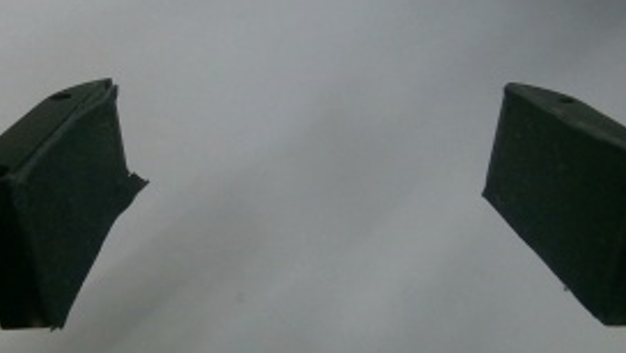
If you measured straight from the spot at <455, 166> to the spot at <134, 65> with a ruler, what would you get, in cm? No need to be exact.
about 11 centimetres
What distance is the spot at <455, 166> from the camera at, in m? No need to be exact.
about 0.17 metres
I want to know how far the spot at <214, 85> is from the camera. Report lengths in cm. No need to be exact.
about 16 centimetres
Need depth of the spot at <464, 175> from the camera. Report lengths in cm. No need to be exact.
about 17 centimetres
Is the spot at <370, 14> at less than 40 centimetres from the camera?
yep
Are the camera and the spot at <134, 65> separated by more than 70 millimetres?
yep
